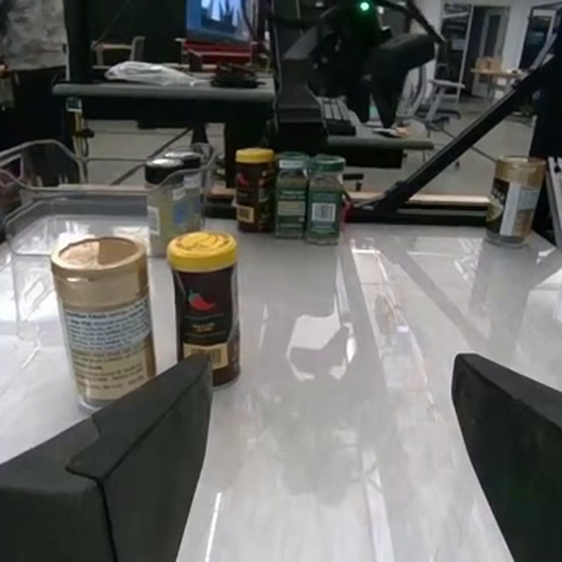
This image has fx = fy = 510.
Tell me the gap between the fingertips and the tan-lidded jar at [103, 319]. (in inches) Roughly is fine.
9in

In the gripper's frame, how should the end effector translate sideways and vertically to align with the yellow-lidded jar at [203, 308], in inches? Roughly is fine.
Left: 3in, then down: 3in

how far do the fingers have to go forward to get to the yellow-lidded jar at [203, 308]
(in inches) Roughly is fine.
9in

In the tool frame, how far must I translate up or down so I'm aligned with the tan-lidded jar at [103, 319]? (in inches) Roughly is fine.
Down: 3in

